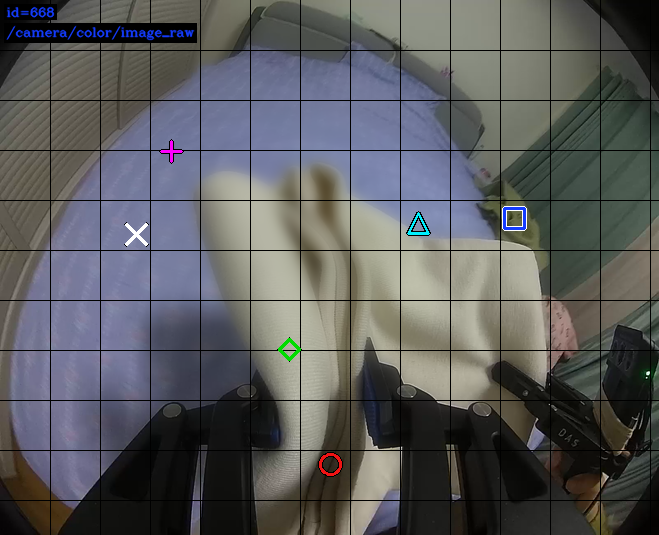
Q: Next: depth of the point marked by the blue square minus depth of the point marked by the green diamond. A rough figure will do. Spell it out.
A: Eighty-eight centimetres
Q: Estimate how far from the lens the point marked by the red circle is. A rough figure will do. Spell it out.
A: Nine centimetres
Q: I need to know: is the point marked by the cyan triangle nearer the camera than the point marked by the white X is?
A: No
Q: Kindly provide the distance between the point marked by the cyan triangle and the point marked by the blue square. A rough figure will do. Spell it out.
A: Seventy-eight centimetres
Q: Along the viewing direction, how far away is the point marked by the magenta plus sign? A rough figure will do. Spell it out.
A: Thirty-nine centimetres
